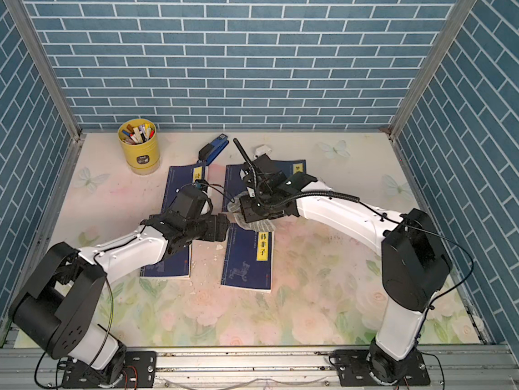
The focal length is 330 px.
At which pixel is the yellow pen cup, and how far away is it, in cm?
(140, 147), 100.4 cm
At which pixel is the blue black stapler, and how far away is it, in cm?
(207, 154), 110.8 cm
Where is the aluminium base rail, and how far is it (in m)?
(169, 371), 0.764 m
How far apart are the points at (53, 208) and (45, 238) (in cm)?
11.0
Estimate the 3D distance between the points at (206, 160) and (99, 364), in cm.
65.8
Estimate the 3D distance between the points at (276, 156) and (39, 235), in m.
0.80
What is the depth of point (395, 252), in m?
0.47
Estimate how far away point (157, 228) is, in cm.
64.8
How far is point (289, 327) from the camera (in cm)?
81.4
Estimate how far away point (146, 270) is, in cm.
88.0
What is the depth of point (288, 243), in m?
0.95
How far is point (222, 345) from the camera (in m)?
0.79
